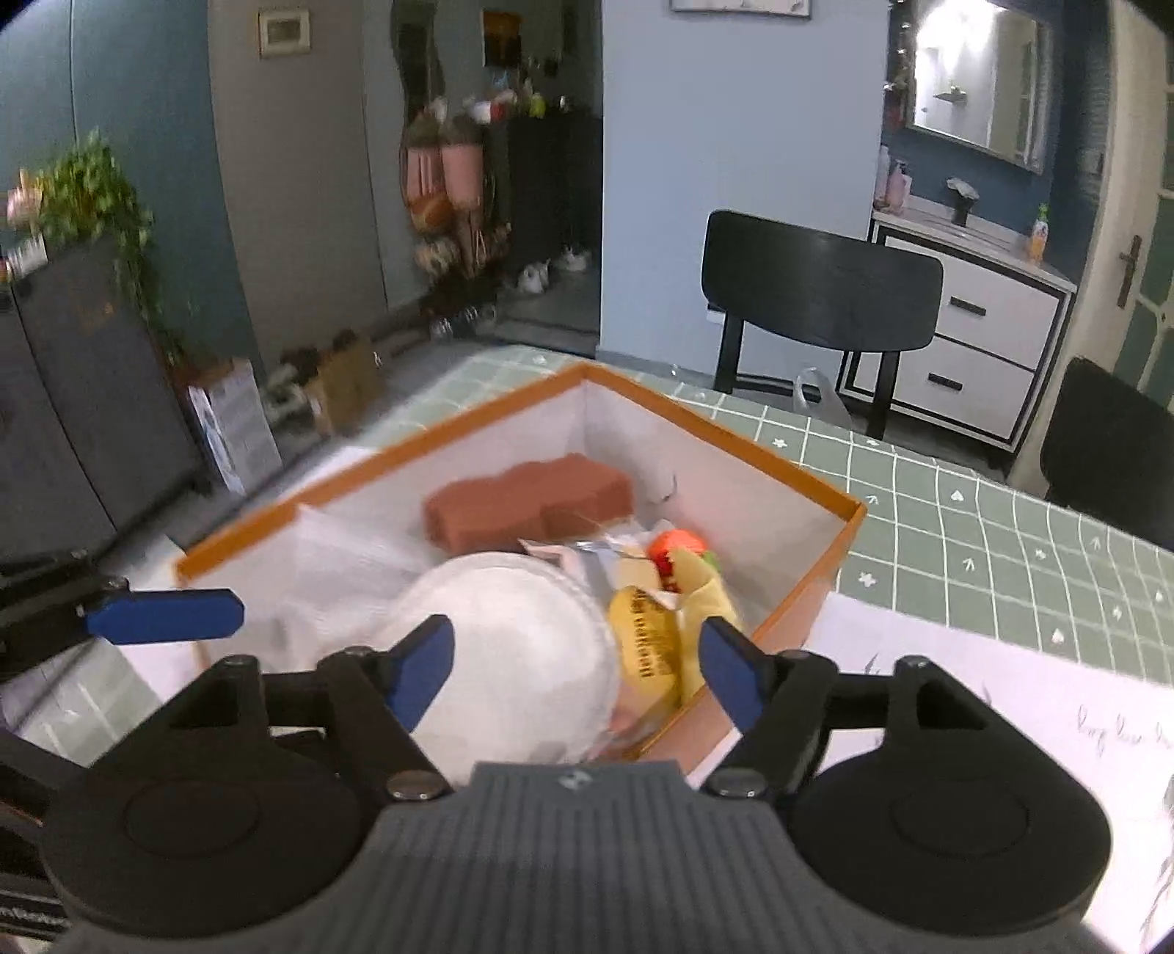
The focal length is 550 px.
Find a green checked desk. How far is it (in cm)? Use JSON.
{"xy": [991, 535], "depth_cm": 38.7}
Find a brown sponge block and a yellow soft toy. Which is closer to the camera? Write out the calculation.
Brown sponge block: at (529, 505), depth: about 30.0 cm
Yellow soft toy: at (654, 639), depth: about 24.8 cm
Depths: 24.8 < 30.0
Closer: yellow soft toy
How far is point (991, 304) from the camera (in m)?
1.32
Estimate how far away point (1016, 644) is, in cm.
30.3
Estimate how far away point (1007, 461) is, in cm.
158.6
